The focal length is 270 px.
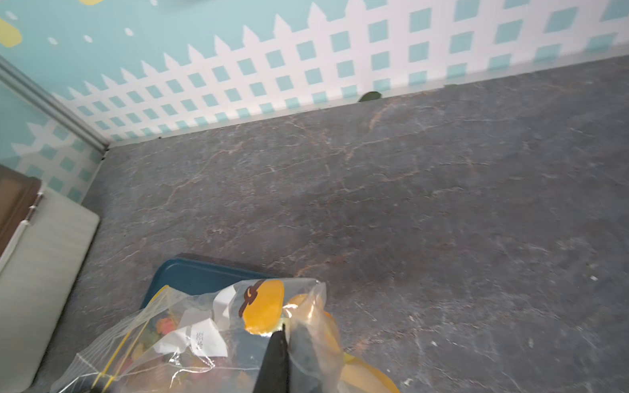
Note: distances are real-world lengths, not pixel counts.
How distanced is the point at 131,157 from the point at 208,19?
0.39 meters

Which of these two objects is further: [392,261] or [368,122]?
[368,122]

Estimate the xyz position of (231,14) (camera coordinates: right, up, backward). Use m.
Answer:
(-0.143, 0.287, -0.444)

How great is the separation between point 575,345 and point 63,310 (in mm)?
756

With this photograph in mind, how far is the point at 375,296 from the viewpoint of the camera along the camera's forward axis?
0.35m

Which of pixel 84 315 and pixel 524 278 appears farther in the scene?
pixel 84 315

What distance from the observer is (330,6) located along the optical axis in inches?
17.00

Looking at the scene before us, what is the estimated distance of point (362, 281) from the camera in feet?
1.18

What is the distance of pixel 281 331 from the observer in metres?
0.09

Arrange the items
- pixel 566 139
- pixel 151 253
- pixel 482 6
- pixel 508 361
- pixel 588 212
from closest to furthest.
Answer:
pixel 508 361, pixel 588 212, pixel 566 139, pixel 482 6, pixel 151 253

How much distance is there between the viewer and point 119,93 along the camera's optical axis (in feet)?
1.95

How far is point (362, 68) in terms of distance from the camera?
0.51 m

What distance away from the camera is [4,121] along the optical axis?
1.758 feet

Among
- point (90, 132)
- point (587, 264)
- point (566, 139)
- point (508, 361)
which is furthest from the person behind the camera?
point (90, 132)

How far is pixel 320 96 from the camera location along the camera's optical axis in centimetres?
56.8

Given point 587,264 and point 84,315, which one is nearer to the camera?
point 587,264

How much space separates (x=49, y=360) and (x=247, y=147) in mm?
503

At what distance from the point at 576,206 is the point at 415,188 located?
0.552 feet

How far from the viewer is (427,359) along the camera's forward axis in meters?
0.30

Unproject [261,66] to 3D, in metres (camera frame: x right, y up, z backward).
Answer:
(-0.107, 0.237, -0.521)

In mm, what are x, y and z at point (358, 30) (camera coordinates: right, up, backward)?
(70, 257, -459)

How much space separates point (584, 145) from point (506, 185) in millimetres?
101

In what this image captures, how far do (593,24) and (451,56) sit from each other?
0.18 meters
